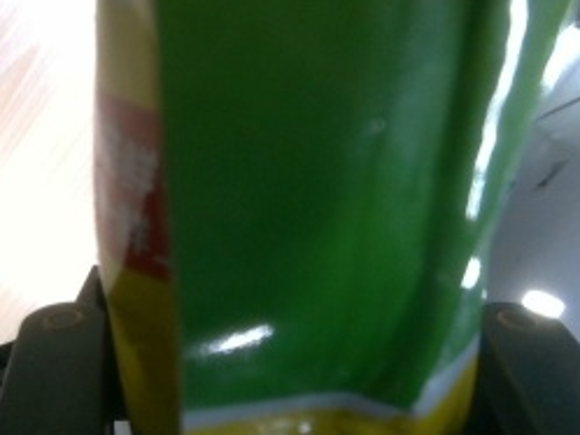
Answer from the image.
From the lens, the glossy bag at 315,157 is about 5.8 centimetres away.
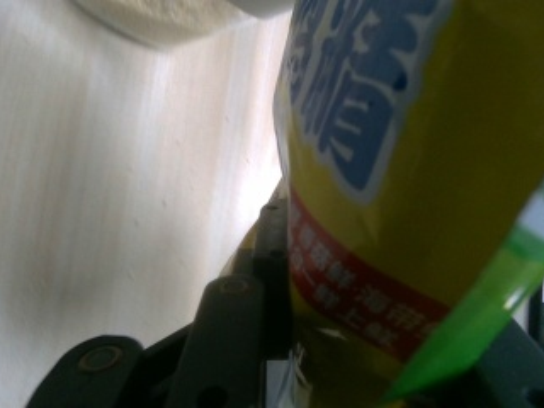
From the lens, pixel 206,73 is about 21.8 centimetres away.
